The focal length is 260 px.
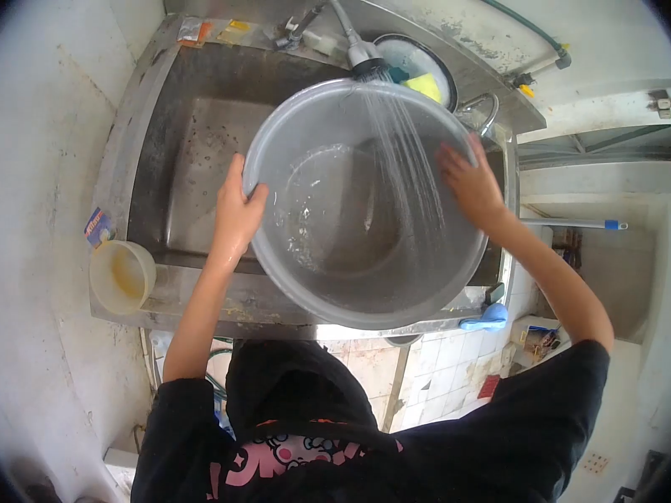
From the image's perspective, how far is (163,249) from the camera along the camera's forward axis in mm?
639

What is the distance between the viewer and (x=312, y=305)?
0.301 meters

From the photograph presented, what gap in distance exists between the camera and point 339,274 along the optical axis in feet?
1.652

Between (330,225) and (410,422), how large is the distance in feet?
6.571

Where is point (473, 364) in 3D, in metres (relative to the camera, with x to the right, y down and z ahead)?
(1.274, 1.043, 1.970)

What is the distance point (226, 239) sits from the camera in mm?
253

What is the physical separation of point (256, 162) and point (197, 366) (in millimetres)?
273

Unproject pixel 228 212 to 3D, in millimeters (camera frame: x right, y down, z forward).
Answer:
(-113, -42, 256)

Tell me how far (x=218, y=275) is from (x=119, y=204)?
1.045 feet

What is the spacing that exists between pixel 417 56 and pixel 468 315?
708 mm

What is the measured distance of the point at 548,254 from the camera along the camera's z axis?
9.36 inches

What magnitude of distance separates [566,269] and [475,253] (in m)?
0.150

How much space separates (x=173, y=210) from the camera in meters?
0.633

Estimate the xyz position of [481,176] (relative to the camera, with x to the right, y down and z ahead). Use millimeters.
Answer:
(216, -110, 326)

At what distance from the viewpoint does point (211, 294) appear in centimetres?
25.6

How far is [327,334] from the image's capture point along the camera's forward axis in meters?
1.495

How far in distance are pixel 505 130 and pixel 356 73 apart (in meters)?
0.778

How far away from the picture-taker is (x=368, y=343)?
153.5cm
